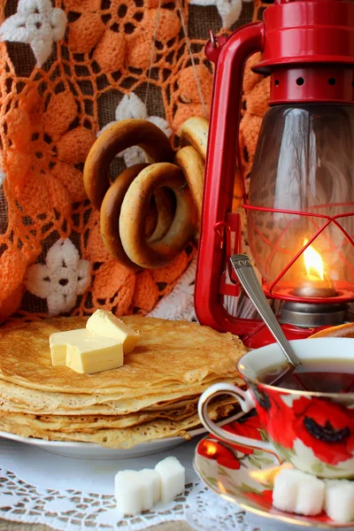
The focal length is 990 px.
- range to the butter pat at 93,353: 62 cm.
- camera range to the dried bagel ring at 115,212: 74 cm.
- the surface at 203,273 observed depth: 72 cm.
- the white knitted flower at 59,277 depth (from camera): 76 cm.
